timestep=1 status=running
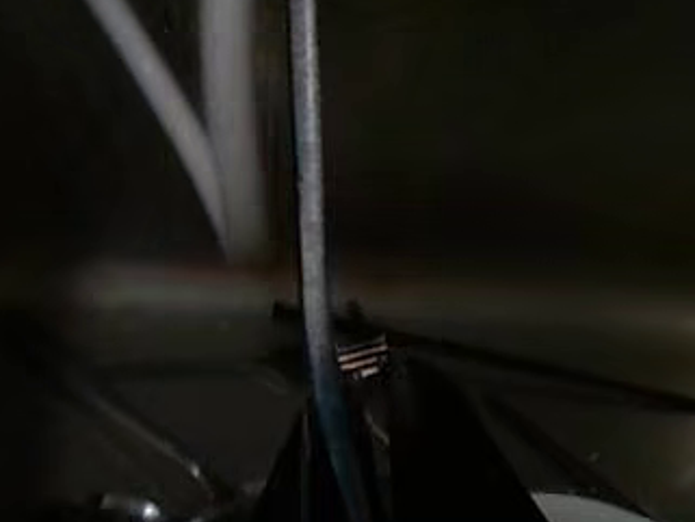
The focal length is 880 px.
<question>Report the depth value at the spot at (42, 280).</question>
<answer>39.2 cm</answer>
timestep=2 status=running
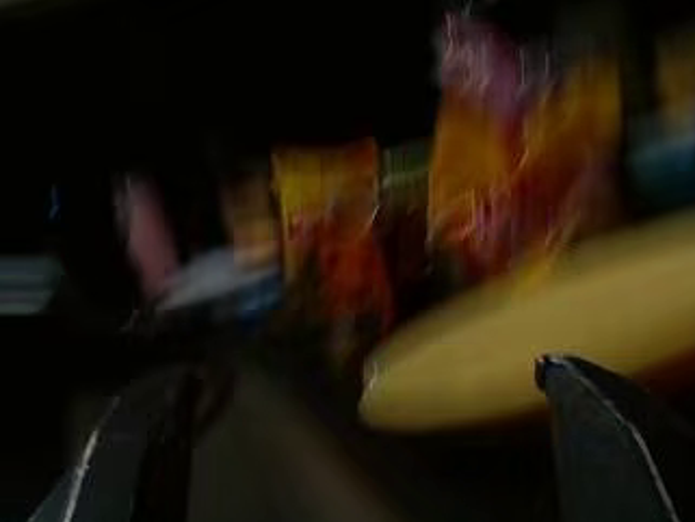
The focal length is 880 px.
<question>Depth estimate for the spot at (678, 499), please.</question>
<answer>7.9 cm</answer>
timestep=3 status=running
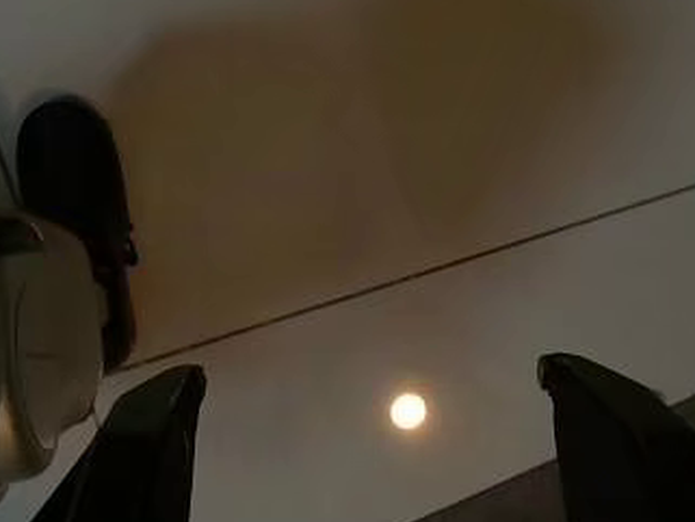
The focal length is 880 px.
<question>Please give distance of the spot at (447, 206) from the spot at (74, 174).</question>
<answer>26.4 cm</answer>
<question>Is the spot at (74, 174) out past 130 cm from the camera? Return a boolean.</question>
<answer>false</answer>
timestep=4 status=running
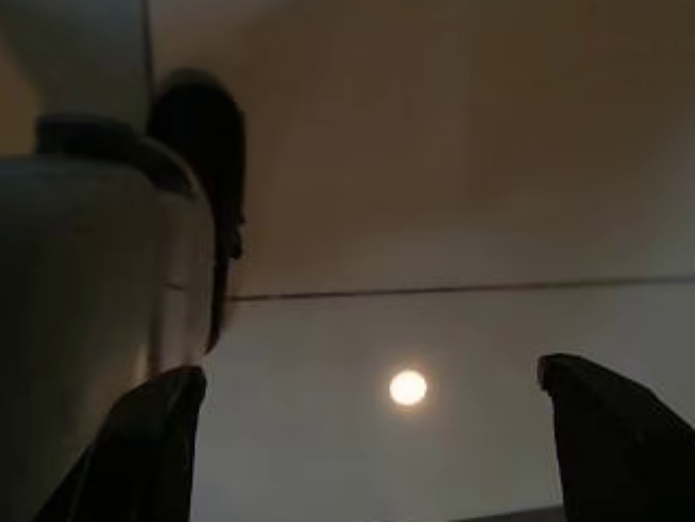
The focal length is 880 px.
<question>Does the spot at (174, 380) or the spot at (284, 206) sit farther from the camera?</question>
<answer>the spot at (284, 206)</answer>
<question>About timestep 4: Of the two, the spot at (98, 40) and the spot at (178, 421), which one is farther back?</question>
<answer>the spot at (98, 40)</answer>
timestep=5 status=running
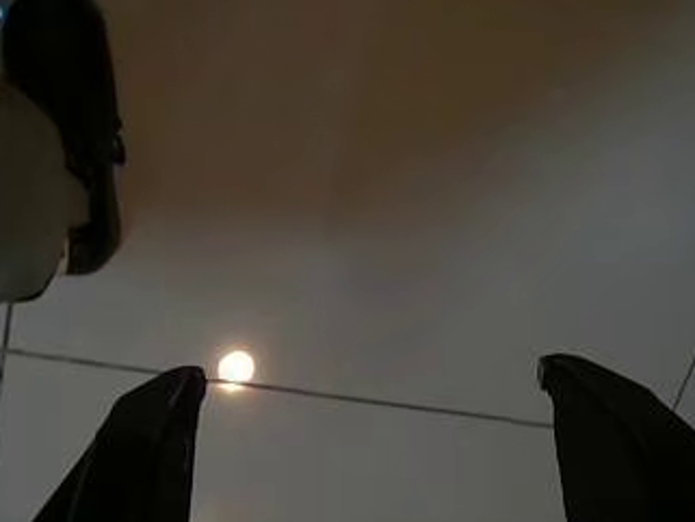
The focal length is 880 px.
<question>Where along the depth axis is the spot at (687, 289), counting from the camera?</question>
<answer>70.7 cm</answer>
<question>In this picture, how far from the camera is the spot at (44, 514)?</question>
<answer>7.9 cm</answer>
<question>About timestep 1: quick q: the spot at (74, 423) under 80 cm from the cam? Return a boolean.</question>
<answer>true</answer>
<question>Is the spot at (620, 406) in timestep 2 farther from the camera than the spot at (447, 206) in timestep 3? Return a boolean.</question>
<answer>false</answer>
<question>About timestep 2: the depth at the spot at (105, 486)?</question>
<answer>7.9 cm</answer>
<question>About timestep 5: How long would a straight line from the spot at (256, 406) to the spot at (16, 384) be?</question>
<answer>17.7 cm</answer>
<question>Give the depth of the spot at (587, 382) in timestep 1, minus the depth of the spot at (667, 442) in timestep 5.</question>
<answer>35.3 cm</answer>
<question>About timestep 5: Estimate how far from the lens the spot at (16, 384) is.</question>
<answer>62.6 cm</answer>
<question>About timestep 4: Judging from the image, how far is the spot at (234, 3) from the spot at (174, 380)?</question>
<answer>50.4 cm</answer>
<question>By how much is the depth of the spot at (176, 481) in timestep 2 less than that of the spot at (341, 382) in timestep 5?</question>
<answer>56.7 cm</answer>
